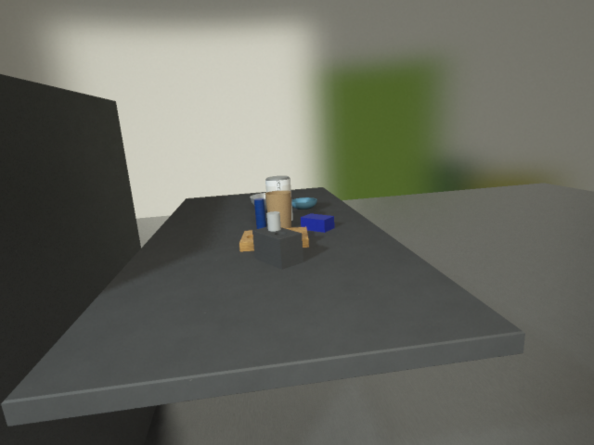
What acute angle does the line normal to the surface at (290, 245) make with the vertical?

90 degrees

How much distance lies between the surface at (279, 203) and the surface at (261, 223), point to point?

84 mm

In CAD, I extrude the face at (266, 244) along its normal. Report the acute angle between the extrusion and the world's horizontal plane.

0 degrees

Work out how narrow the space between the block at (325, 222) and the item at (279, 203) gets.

26 mm

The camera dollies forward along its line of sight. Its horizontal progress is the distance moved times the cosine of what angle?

14 degrees

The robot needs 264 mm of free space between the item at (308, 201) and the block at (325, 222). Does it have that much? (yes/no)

no

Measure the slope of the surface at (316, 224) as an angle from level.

89 degrees

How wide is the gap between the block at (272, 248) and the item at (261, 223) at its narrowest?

193 mm

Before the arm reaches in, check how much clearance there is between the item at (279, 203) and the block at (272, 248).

155 mm

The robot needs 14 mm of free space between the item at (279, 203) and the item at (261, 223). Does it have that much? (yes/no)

no

